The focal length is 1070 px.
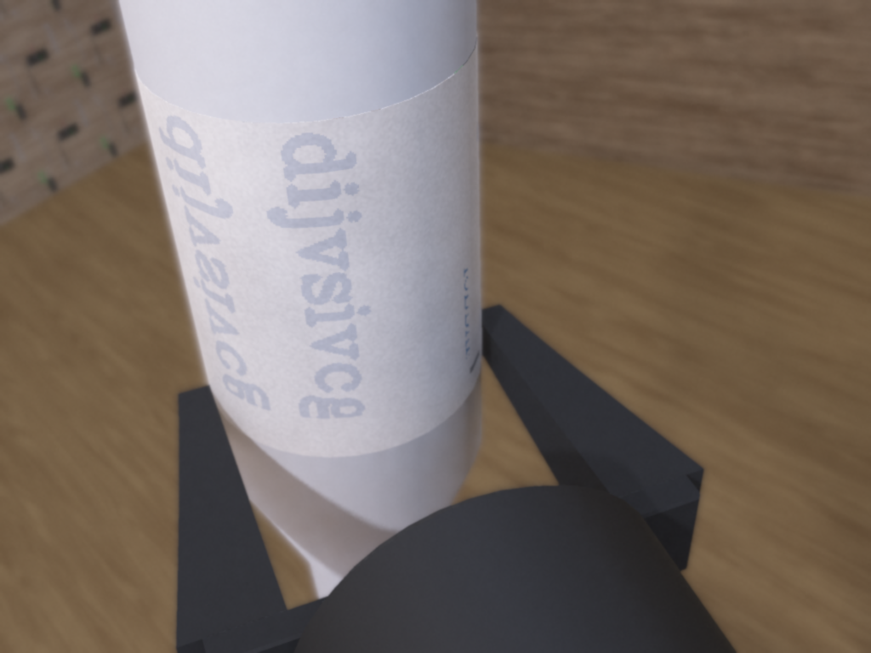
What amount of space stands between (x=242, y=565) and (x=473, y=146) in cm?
8.4

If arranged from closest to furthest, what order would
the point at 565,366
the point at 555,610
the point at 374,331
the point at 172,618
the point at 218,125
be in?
1. the point at 555,610
2. the point at 218,125
3. the point at 374,331
4. the point at 565,366
5. the point at 172,618

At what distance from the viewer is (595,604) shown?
5.80 inches

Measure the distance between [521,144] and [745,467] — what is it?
129.9cm

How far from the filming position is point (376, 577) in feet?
0.516

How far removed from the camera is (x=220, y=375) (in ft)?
0.700

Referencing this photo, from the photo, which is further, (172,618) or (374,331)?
(172,618)

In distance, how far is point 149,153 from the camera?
319.7 cm

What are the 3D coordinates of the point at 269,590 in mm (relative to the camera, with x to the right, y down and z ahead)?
(-28, 44, 179)

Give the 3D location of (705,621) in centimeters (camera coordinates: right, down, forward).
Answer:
(3.9, 4.3, 15.7)

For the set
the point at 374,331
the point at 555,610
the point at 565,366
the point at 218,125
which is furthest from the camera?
the point at 565,366

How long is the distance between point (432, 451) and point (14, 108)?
3.000 meters

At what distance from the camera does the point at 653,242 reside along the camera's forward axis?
7.369 ft

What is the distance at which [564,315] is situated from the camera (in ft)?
6.850

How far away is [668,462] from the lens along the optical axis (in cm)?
19.8

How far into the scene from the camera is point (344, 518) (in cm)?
22.6

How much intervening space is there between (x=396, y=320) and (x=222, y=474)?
0.147 ft

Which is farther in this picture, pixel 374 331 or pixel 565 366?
pixel 565 366

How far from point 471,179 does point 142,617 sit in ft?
5.196

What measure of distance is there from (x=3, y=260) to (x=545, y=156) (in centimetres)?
141.7

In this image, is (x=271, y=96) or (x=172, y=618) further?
(x=172, y=618)

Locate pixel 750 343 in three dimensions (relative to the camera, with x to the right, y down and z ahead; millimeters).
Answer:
(560, 29, 1908)

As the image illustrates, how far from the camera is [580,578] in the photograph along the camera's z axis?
5.93 inches
